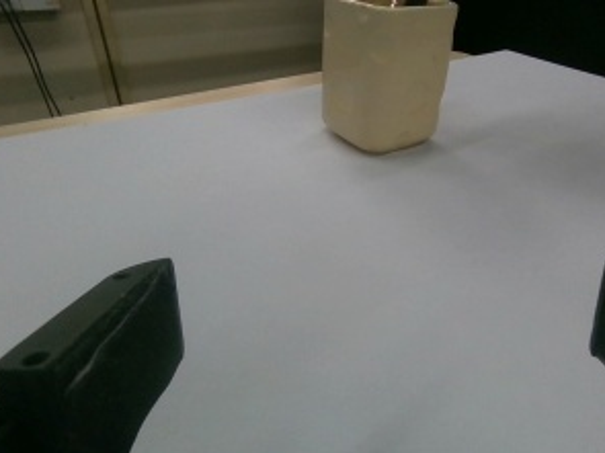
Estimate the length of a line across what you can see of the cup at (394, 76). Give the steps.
Physical size ≈ 9.7 cm
Endpoints: (323, 76), (446, 76)
Size in pixels = 446 − 323 = 123 px
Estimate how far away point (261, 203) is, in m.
0.298
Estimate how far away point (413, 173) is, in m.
0.343
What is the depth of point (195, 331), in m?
0.207
